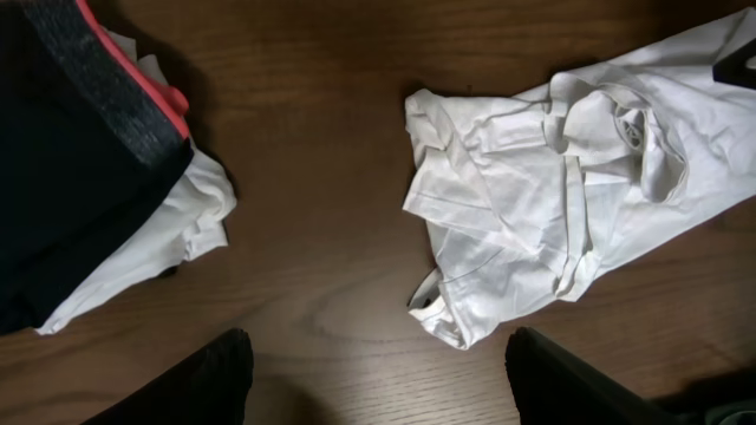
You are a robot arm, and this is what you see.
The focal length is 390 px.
Could you estimate how far the white garment @ (x=573, y=171) is from the camera in cm? No need to be exact. Say it as you would aloud.
Forty centimetres

How far across, left or right, is the white garment @ (x=573, y=171) from the jaws in cm? No need to be exact. Say it as you would aloud.
Right: twenty centimetres

